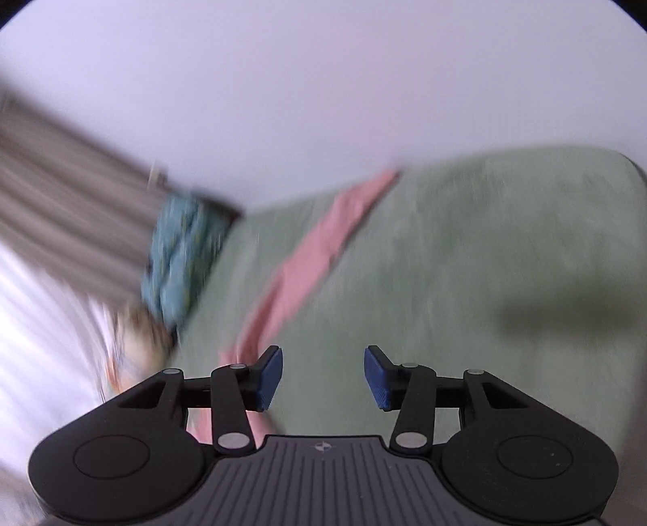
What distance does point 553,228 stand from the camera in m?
0.189

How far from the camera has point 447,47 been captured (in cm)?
20.6

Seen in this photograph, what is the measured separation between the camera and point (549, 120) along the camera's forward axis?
21.0 centimetres

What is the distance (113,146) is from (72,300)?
976 millimetres

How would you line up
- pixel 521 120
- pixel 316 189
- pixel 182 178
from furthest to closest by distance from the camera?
1. pixel 182 178
2. pixel 316 189
3. pixel 521 120

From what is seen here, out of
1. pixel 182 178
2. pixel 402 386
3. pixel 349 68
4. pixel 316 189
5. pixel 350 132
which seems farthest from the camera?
pixel 182 178

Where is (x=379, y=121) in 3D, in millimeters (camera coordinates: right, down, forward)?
(73, -218, 368)

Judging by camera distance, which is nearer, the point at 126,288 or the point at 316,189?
the point at 316,189

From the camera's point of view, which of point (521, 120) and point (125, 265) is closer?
point (521, 120)

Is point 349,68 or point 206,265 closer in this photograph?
point 349,68

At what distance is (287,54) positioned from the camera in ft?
0.991

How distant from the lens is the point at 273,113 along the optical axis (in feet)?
1.495

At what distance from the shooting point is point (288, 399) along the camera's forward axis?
373mm

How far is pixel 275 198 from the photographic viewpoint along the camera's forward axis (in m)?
0.902

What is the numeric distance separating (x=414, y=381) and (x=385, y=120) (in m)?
0.370

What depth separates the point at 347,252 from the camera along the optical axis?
1.423 ft

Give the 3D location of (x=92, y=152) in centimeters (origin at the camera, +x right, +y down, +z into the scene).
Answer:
(-142.4, -78.1, 130.0)

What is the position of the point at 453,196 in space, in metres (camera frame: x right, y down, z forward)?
(0.142, -0.094, 0.307)

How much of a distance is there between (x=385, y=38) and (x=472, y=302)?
27.1 cm

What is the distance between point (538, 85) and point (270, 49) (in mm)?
318

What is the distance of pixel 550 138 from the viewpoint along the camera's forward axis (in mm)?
229

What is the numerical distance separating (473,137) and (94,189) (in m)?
1.948

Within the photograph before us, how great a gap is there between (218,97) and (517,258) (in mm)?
547
